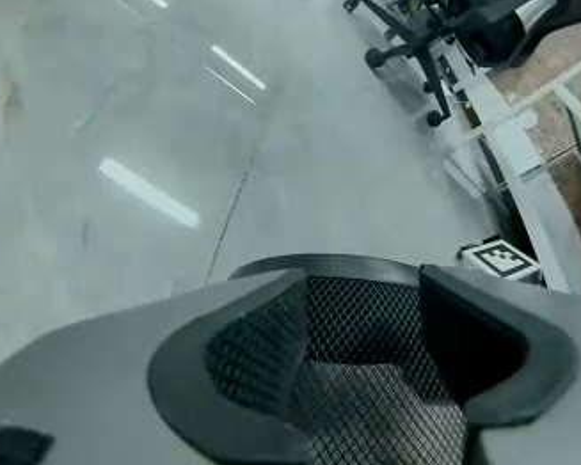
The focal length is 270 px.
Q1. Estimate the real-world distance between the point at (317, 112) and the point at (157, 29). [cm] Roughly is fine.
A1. 29 cm

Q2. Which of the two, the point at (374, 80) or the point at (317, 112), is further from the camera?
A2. the point at (374, 80)

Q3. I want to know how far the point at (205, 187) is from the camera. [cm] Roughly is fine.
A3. 29 cm

